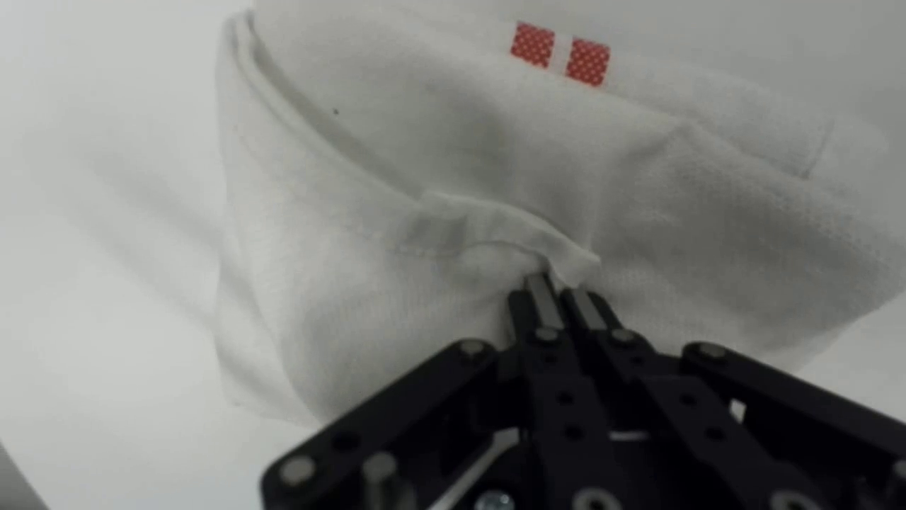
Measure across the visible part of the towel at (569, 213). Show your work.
Physical size ≈ 19.3 cm
Edge pixels: (226, 213), (868, 213)
Size in pixels = 868 − 226 = 642 px
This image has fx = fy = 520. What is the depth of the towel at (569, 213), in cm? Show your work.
Depth = focal length × physical size ÷ size in pixels = 520 × 19.3 ÷ 642 = 15.6 cm
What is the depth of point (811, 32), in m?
0.142
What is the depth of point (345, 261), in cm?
16.3
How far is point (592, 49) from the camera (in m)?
0.148
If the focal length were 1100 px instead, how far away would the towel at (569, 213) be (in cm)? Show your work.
Depth = focal length × physical size ÷ size in pixels = 1100 × 19.3 ÷ 642 = 33.1 cm
